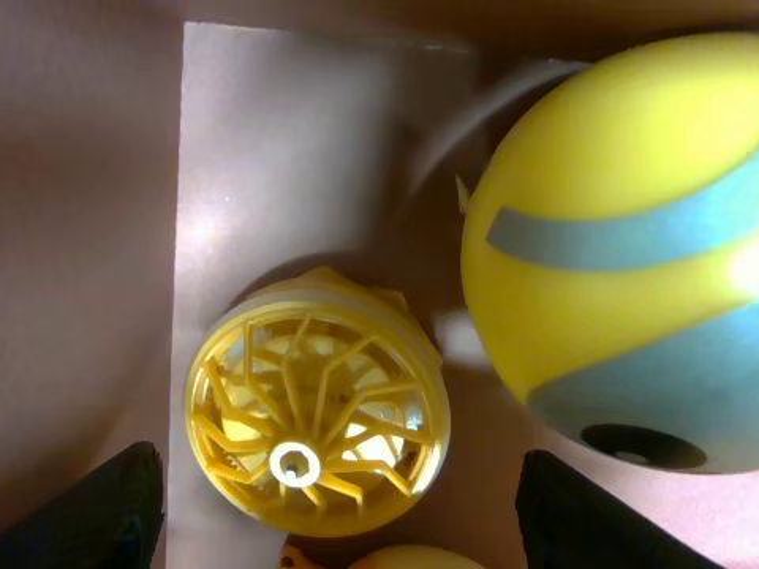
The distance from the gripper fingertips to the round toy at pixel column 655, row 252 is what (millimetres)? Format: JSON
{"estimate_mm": 64}
